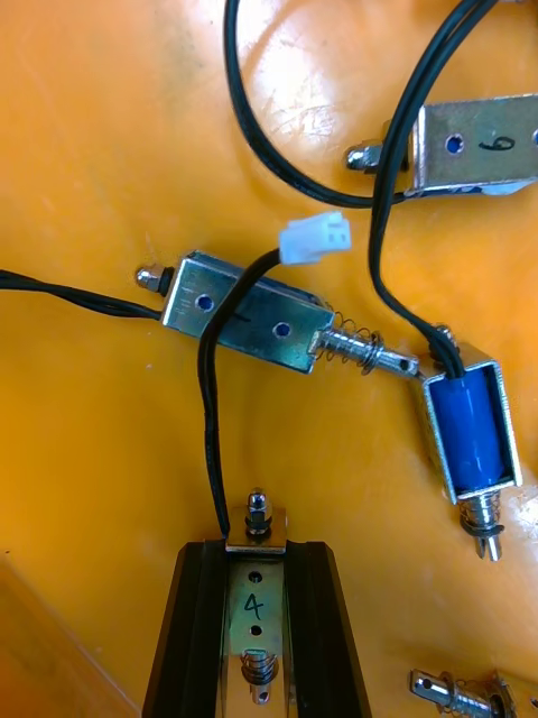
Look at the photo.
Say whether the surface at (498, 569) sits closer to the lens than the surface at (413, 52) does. No
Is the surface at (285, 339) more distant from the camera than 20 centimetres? No
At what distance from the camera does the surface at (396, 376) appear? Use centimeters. Maybe 10.1 centimetres.
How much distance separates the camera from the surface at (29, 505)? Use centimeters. Its depth is about 10.6 centimetres.
